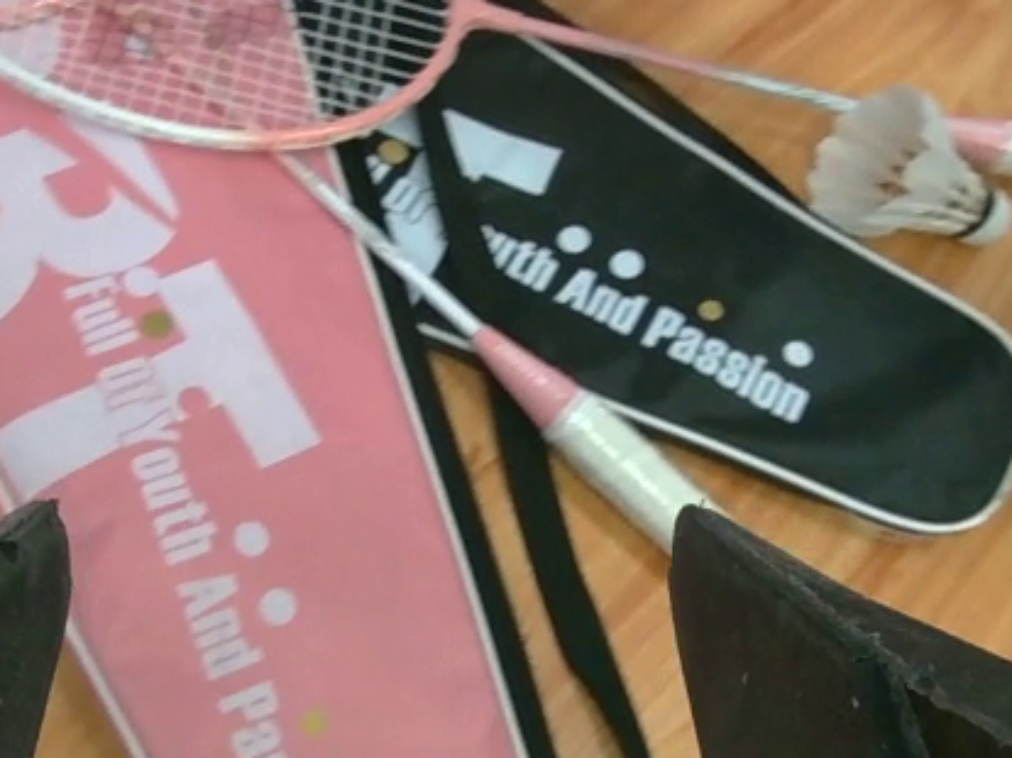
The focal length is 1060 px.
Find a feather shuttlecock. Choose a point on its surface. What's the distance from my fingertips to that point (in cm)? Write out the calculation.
Where the fingertips would meet: pixel (368, 525), depth ≈ 14.9 cm
Feather shuttlecock: pixel (895, 182), depth ≈ 43.9 cm
Ahead = object depth - fingertip depth = 43.9 - 14.9 = 29.0 cm
Right of the fingertips ≈ 21.7 cm
Down from the fingertips ≈ -10.9 cm
Straight-line distance = √(ahead² + right² + down²) = √(29.0² + 21.7² + (-10.9)²) = 37.8 cm
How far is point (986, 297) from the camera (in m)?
0.472
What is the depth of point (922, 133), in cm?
42.7
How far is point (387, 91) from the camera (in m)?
0.446
